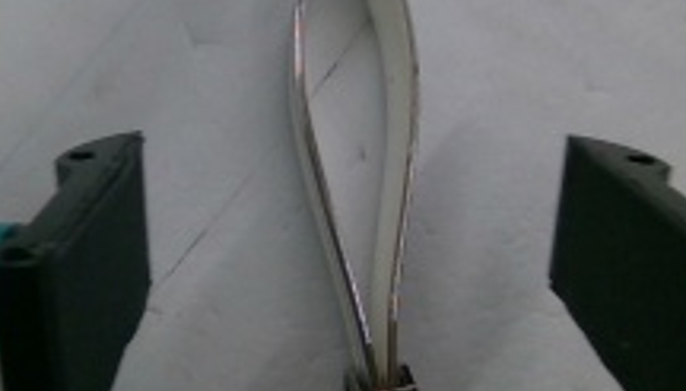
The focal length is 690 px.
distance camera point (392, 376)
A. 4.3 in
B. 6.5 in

A

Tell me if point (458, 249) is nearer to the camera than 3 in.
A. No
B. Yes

A

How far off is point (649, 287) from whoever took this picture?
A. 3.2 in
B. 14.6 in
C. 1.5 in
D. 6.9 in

A

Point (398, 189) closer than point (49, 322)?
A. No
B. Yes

A

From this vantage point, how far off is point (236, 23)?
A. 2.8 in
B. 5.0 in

B

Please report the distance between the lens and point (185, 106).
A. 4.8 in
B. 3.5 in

A

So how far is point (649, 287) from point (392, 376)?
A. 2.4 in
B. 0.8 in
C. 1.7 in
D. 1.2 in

C

